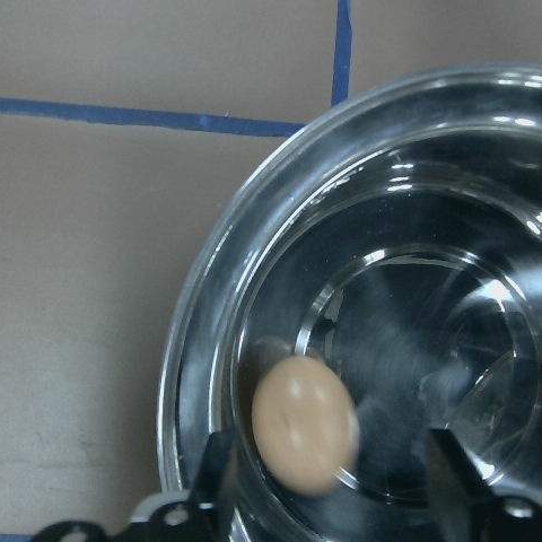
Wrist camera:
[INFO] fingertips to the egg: 0.088m
